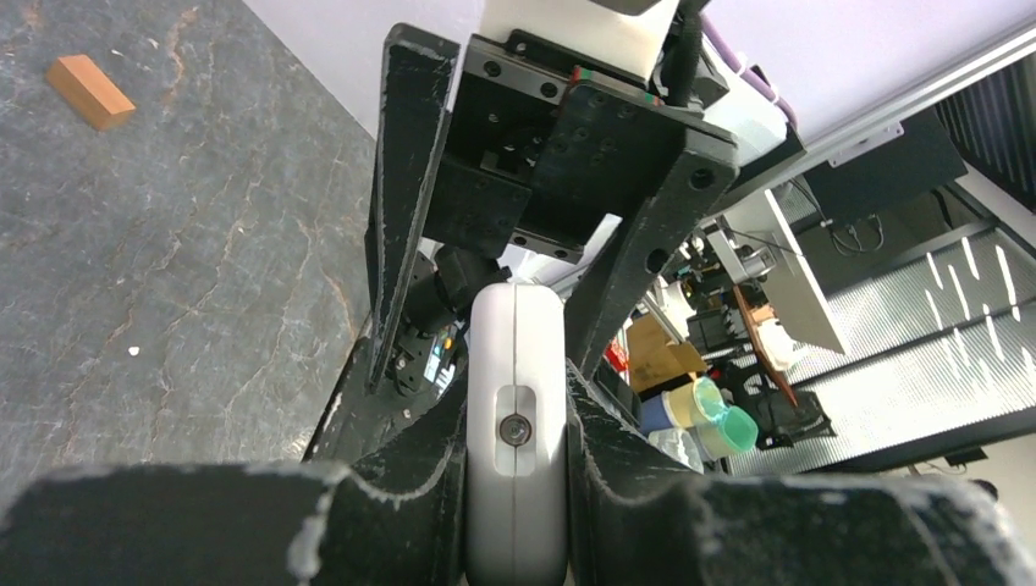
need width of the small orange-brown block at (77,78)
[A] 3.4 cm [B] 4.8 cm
[A]
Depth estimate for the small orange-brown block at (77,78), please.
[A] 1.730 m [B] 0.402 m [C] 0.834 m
[B]
